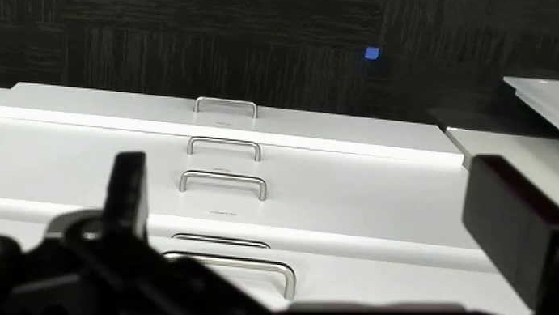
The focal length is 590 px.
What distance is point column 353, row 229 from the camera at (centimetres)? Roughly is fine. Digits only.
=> 72
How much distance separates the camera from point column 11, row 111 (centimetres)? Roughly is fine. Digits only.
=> 92
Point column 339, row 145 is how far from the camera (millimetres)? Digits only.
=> 976
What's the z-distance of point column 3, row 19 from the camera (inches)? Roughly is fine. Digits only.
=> 43
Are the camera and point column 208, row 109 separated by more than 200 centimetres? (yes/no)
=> no
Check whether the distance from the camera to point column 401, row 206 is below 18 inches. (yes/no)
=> no
